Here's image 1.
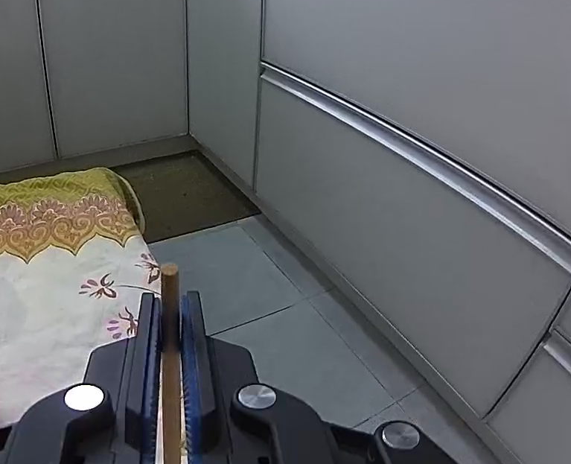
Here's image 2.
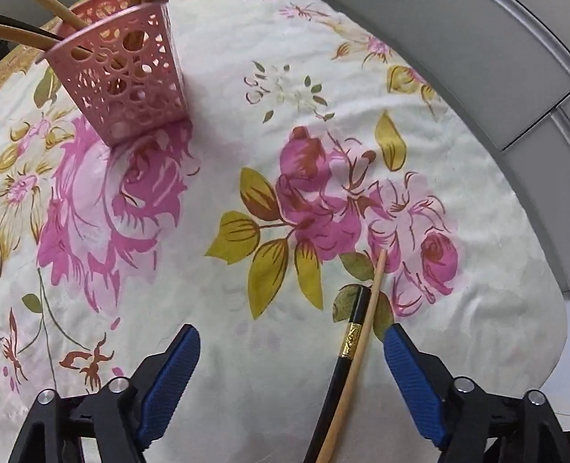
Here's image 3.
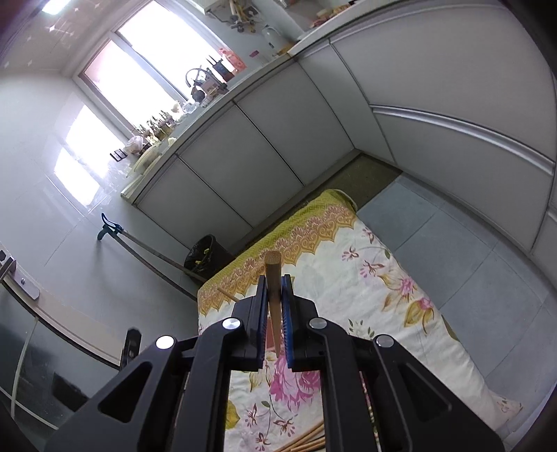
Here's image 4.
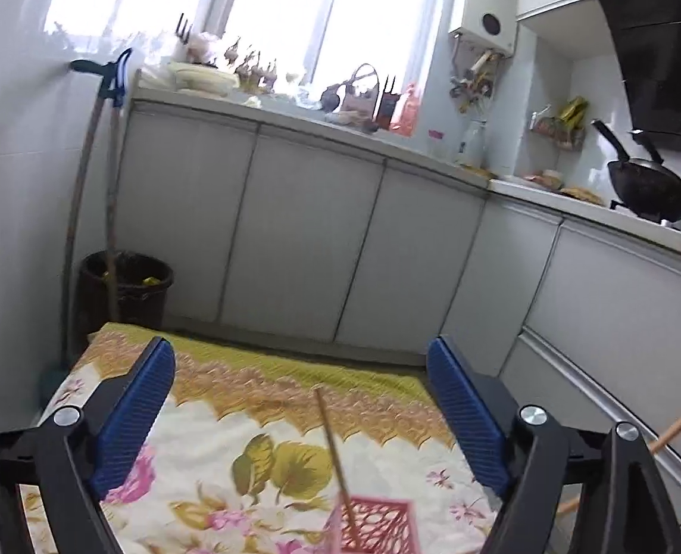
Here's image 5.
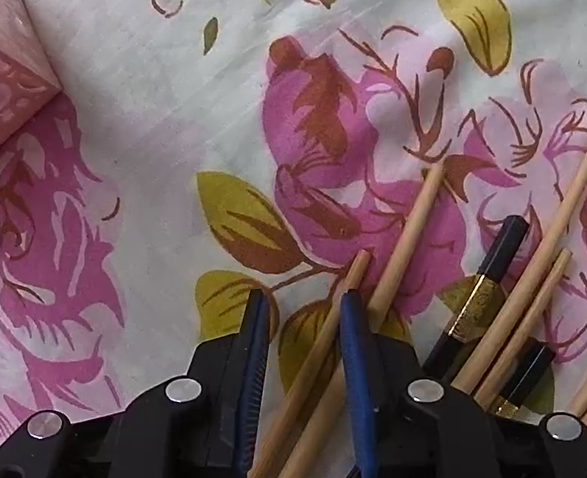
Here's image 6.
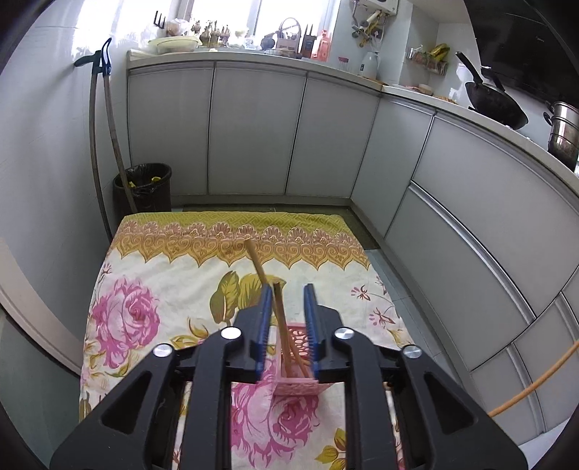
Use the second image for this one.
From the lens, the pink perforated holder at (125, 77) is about 0.129 meters away.
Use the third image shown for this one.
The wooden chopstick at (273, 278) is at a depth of 0.115 meters.
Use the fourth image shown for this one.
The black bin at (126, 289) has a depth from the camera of 0.755 meters.
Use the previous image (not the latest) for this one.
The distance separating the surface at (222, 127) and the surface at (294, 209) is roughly 0.034 meters.
